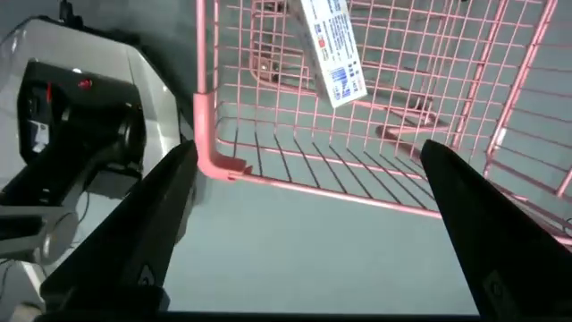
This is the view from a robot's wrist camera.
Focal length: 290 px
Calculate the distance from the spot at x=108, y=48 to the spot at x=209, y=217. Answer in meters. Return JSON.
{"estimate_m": 0.676}

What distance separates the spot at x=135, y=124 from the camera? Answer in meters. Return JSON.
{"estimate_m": 0.814}

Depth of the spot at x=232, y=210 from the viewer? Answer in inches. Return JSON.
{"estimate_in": 44.8}

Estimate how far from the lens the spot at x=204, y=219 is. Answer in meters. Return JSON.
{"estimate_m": 1.162}

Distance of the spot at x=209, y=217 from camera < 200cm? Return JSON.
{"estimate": true}

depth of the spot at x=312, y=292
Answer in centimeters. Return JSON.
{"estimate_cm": 132.7}

